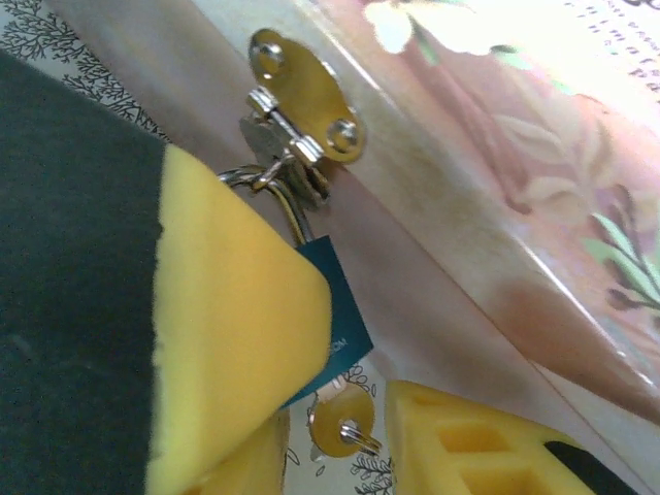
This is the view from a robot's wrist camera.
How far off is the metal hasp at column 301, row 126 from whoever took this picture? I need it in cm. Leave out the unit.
6

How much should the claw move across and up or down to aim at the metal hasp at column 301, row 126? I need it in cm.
left by 1, then up by 6

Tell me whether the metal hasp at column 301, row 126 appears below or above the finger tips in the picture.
above

